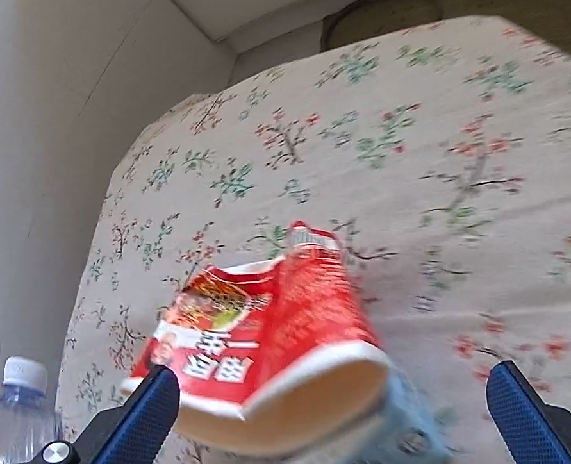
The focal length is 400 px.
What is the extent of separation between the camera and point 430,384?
0.555ft

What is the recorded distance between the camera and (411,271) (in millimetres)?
197

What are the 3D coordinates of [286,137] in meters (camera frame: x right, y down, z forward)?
(0.000, -0.069, 0.282)

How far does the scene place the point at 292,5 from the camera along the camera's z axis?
0.795 metres

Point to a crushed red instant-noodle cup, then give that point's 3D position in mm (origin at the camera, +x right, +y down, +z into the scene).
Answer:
[271, 344], at (-6, 44, 152)

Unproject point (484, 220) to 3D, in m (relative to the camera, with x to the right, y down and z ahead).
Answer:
(0.102, -0.007, 0.185)

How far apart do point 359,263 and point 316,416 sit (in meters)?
0.100

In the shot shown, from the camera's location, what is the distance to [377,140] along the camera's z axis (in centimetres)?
24.0

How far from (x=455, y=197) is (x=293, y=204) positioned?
102 mm

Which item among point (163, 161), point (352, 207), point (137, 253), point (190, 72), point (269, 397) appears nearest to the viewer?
point (269, 397)

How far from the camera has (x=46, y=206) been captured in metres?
0.519

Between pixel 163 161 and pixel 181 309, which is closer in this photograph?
pixel 181 309

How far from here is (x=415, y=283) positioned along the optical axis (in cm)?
19.3

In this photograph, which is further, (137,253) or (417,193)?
(137,253)

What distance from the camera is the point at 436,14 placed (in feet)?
2.110

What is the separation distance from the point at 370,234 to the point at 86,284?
0.322 metres

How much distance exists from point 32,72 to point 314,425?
0.651 meters

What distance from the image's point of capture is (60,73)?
0.549 m
